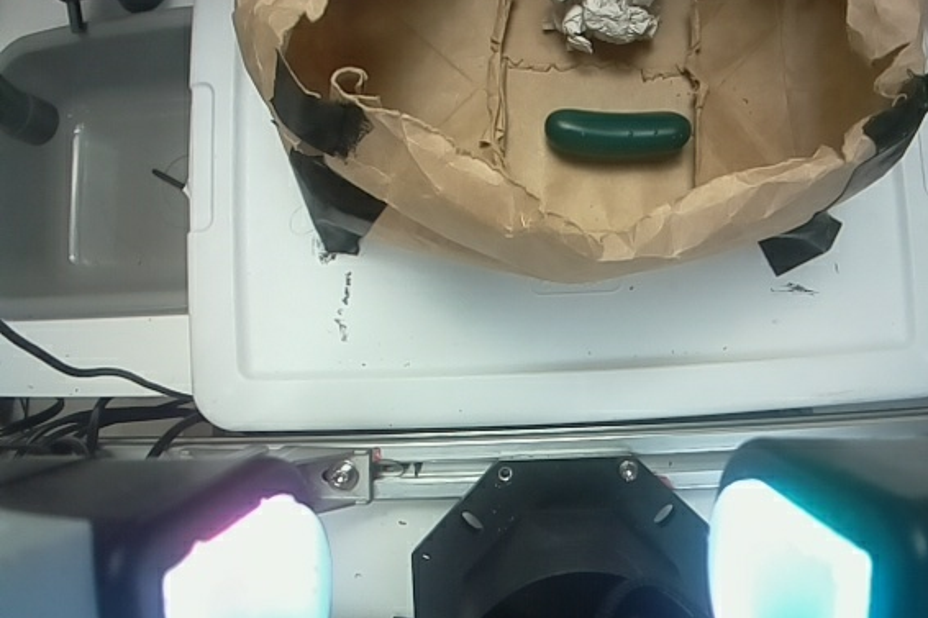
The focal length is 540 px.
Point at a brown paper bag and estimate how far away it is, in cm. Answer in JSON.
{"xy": [402, 61], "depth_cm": 30.2}
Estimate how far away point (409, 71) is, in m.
0.30
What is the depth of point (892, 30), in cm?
19.1
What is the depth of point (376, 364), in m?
0.30
